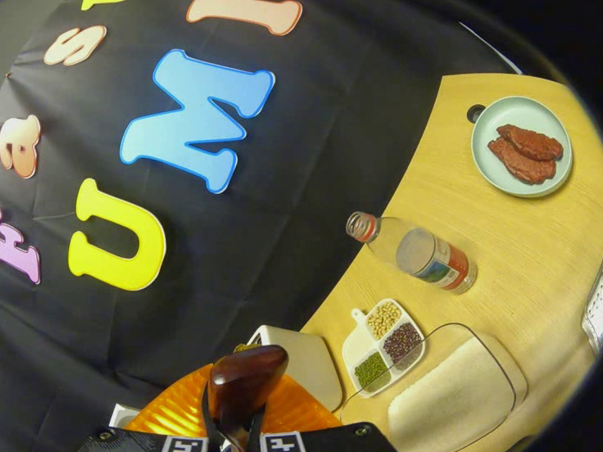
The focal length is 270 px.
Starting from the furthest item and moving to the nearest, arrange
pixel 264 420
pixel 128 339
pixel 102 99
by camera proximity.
1. pixel 128 339
2. pixel 102 99
3. pixel 264 420

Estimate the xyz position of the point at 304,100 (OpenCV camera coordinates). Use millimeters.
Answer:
(25, -328, 552)

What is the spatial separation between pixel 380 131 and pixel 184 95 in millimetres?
471

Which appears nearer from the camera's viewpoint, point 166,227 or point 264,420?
point 264,420

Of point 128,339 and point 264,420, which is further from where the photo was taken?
point 128,339

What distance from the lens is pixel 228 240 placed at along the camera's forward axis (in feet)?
2.108

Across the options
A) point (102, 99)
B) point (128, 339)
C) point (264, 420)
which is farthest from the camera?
point (128, 339)

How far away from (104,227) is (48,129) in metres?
0.404

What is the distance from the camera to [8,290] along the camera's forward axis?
1.634 feet

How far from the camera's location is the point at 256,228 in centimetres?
64.3

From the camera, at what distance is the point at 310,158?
23.76 inches

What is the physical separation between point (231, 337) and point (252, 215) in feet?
1.457

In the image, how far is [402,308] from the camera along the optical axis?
1.408 feet

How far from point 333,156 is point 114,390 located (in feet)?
3.768

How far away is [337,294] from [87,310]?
794 millimetres

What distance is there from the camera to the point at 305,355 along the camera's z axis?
1.521 ft

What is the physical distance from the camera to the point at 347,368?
44.3cm

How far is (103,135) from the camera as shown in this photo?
0.502m

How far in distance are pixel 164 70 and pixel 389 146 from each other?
58.3 cm

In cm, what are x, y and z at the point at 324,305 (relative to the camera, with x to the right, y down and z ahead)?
(6.6, 22.9, 66.3)

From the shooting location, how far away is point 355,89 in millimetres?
553

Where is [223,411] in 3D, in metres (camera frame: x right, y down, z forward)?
(-0.024, 0.079, 0.073)

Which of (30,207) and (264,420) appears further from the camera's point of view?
(30,207)
